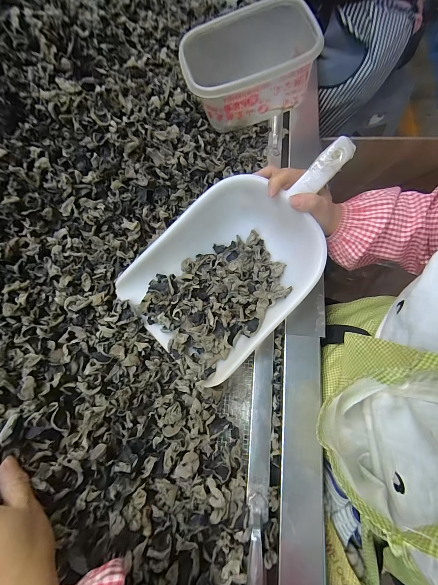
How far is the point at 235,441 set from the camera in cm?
32.1

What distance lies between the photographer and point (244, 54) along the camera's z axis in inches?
19.04

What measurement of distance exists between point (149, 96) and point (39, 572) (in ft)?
1.773

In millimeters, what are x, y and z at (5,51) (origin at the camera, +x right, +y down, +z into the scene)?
(-252, -285, 326)

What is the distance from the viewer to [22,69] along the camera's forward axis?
33.9 cm

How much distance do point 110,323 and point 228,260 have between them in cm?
17.8

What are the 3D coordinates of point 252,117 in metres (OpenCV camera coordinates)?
(0.059, -0.303, 0.462)

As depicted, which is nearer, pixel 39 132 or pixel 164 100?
pixel 39 132

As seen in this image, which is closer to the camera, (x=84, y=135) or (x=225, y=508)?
(x=225, y=508)

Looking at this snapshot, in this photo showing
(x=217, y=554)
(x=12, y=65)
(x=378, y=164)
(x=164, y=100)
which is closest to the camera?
(x=217, y=554)

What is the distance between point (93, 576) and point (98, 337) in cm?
21.5

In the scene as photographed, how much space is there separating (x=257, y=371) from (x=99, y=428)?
189 mm

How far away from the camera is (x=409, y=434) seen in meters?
0.212

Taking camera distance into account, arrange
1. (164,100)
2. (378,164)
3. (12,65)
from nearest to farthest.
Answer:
(12,65) → (164,100) → (378,164)

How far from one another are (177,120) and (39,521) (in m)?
0.503

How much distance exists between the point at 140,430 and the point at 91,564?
0.106 m

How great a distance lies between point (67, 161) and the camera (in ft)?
1.181

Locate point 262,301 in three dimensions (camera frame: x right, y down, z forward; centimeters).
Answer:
(5.6, 1.1, 33.4)

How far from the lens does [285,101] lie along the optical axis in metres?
0.446

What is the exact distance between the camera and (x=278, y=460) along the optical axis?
303mm

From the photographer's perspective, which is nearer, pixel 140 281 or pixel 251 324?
pixel 251 324

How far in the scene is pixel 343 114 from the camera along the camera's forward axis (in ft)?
2.454

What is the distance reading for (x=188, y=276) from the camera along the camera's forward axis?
1.191 feet
